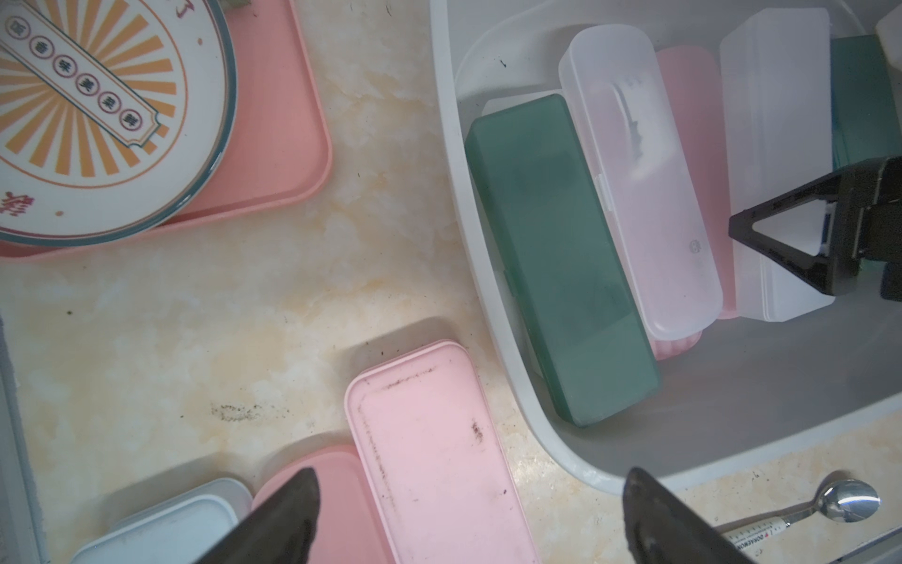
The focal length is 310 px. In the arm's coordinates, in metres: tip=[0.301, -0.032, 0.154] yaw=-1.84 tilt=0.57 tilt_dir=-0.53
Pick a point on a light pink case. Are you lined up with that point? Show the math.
Light pink case: pixel (415, 404)
Spot straight below the gripper: (431, 392)
Error right in the picture ≈ -0.011 m
Error up in the picture ≈ -0.006 m
Picture right, in the arm's axes = (cos(yaw), sin(yaw)) = (cos(-1.84), sin(-1.84)) = (-0.266, -0.964)
Picture up, in the arm's axes = (-sin(yaw), cos(yaw)) = (0.964, -0.266)
Move = error right * picture right + error up * picture up = -0.011 * (-0.266, -0.964) + (-0.006) * (0.964, -0.266) = (-0.003, 0.012) m
Target = tip + move = (0.301, -0.032) + (-0.003, 0.012) = (0.298, -0.020) m
Distance to move = sqrt((-0.003)^2 + 0.012^2) = 0.012 m
Lined up (within 0.02 m)? 0.012 < 0.02, so yes
